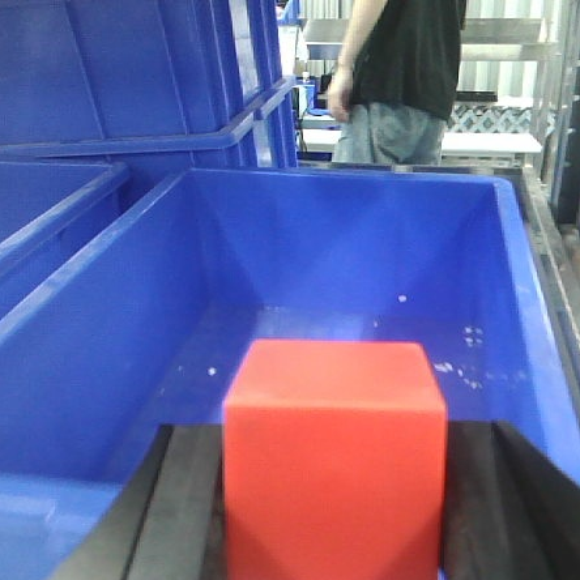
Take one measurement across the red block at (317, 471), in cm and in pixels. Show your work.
Real size ≈ 3.4 cm
Endpoints: (223, 469), (444, 474)
Apparent size = √((444 - 223)² + (474 - 469)²) = 221 px
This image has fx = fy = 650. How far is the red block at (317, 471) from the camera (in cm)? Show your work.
Distance from the camera = focal length × real size / apparent size = 650 × 3.4 / 221 = 10.0 cm
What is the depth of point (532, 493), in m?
0.090
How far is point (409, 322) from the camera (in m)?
0.731
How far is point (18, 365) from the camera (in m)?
0.419
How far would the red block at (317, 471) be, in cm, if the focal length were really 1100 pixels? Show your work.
Distance from the camera = focal length × real size / apparent size = 1100 × 3.4 / 221 = 16.9 cm
